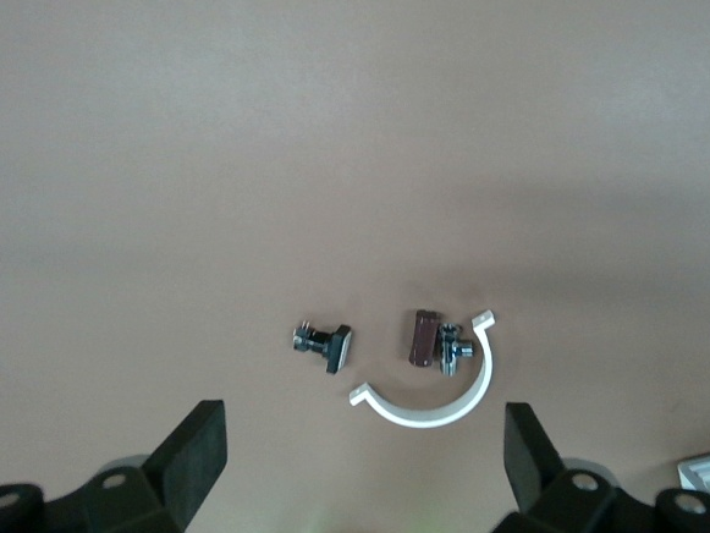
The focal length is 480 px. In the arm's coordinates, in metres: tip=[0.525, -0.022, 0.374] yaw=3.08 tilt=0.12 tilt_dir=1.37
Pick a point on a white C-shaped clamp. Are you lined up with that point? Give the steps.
White C-shaped clamp: at (413, 418)
Spot straight below the gripper: (391, 235)
Offset right in the picture ~ 0.022 m
Offset up in the picture ~ -0.226 m
Picture right, in the arm's axes = (cos(yaw), sin(yaw)) = (cos(3.08), sin(3.08)) = (-0.998, 0.062)
Picture up, in the arm's axes = (-sin(yaw), cos(yaw)) = (-0.062, -0.998)
Move = offset right * picture right + offset up * picture up = 0.022 * (-0.998, 0.062) + (-0.226) * (-0.062, -0.998) = (-0.008, 0.227) m
New position = tip + move = (0.525, -0.022) + (-0.008, 0.227) = (0.517, 0.205) m
Length of the move = sqrt((-0.008)**2 + 0.227**2) = 0.227 m
Lined up (within 0.02 m)? 0.227 >= 0.02, so no
